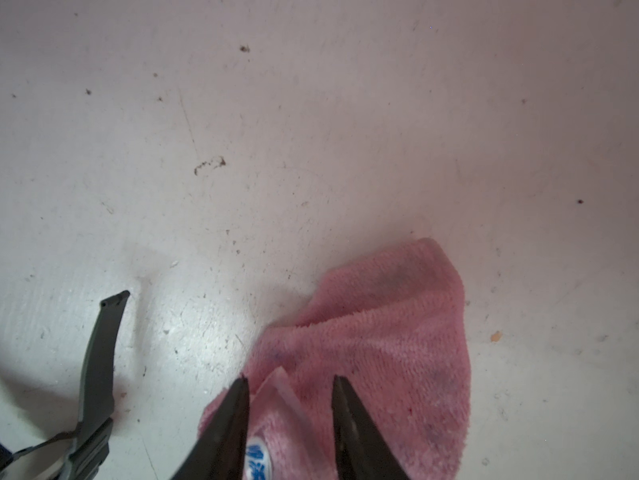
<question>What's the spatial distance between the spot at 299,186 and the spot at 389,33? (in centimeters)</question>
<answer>8 cm.</answer>
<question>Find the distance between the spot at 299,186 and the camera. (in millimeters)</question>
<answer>139 mm.</answer>
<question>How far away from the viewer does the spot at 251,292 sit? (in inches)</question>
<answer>6 in.</answer>
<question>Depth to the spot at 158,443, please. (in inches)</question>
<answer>6 in.</answer>
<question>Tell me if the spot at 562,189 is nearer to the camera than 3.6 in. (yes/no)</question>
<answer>No.</answer>
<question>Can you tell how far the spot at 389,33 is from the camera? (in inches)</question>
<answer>5 in.</answer>
